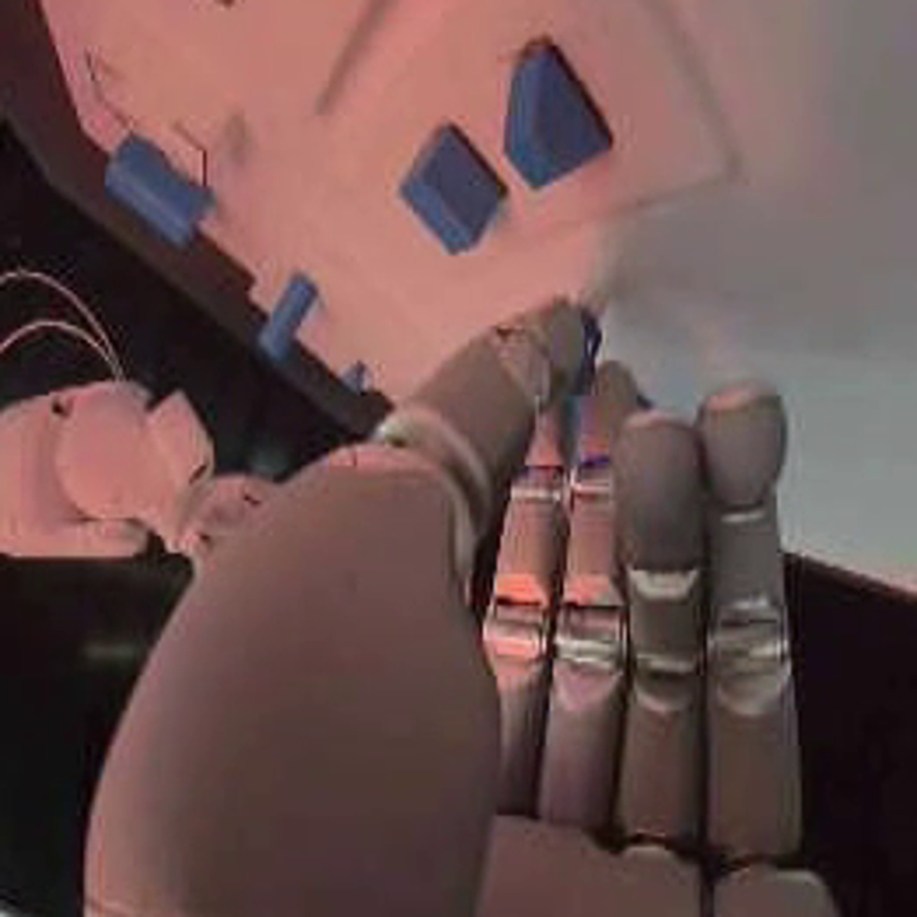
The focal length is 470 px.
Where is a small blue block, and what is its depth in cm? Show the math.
Location: (449, 187)
Endpoints: (420, 151), (484, 225)
Apparent size = sqrt((484 - 420)^2 + (225 - 151)^2) = 98 px
Actual size ≈ 2.2 cm
Depth = focal length * actual size / apparent size = 470 * 2.2 / 98 = 10.6 cm
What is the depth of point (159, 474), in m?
0.29
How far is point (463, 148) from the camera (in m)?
0.10
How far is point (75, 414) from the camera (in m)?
0.28
